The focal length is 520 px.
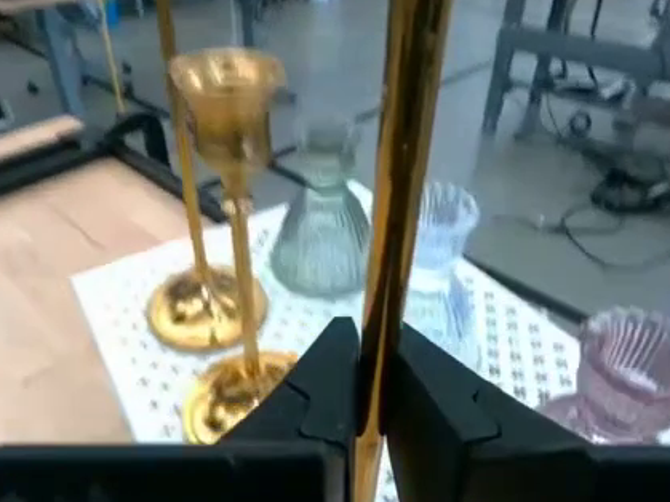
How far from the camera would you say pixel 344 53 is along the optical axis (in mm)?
3832

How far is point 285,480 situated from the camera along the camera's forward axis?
35 millimetres

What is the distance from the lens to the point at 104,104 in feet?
9.991

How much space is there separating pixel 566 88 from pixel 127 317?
2.818 meters

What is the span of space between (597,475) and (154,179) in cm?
70.6

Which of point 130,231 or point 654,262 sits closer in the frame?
point 130,231

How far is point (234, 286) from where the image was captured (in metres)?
0.303

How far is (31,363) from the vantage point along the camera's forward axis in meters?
0.440

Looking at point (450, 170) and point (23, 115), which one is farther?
point (23, 115)

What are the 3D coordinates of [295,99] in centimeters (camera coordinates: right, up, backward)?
(-24.5, 90.9, -310.3)

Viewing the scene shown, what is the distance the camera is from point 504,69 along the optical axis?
8.699ft

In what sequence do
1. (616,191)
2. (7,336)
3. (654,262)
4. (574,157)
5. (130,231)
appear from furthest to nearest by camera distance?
(574,157), (616,191), (654,262), (130,231), (7,336)

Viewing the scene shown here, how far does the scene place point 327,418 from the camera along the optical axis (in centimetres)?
6.3

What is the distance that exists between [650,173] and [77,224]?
2478 millimetres

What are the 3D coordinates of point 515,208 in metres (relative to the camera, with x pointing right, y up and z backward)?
(0.755, 0.178, -2.201)

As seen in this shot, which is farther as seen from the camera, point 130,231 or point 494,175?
point 494,175

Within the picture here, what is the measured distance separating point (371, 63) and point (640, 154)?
6.182ft

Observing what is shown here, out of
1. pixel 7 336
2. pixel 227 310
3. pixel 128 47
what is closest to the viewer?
pixel 227 310

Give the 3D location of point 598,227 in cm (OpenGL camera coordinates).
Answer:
(104.8, 9.2, -209.7)

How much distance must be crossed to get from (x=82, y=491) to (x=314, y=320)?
0.869ft

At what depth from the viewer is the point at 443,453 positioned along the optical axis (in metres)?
0.064

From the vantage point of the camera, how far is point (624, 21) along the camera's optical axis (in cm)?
295.5

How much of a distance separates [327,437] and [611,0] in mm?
3784
